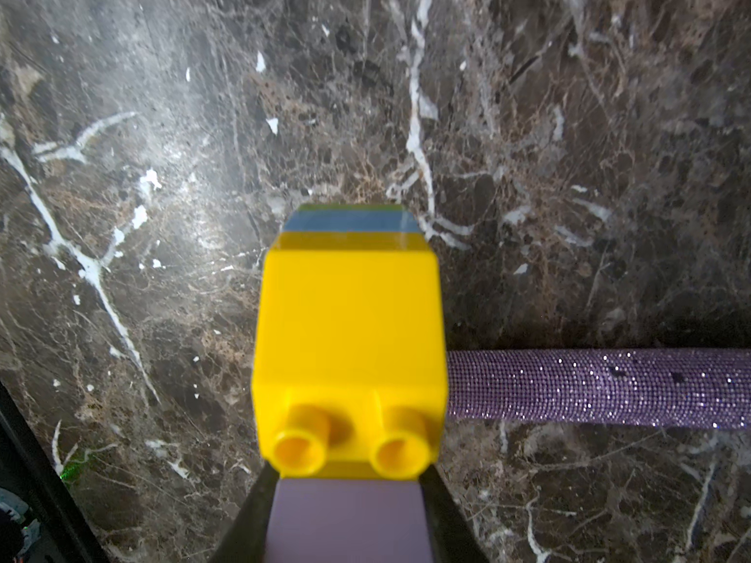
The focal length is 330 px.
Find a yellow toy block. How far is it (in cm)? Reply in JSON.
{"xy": [348, 369], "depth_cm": 5.1}
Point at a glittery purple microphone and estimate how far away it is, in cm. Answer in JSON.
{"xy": [666, 387], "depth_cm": 17.3}
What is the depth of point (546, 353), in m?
0.192
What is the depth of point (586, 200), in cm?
18.3
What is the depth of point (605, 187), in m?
0.180
